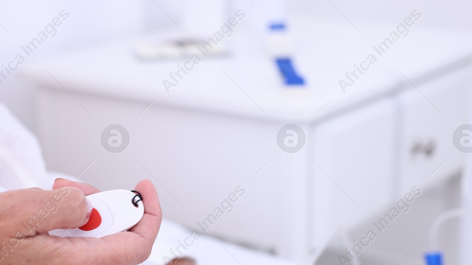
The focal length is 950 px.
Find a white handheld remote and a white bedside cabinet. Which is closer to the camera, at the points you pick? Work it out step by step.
White handheld remote: pixel (108, 214), depth ~ 62.3 cm
White bedside cabinet: pixel (250, 121), depth ~ 94.0 cm
Depths: 62.3 < 94.0
Closer to the camera: white handheld remote
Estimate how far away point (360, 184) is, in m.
0.986
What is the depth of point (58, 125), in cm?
111.1
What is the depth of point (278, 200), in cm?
94.0
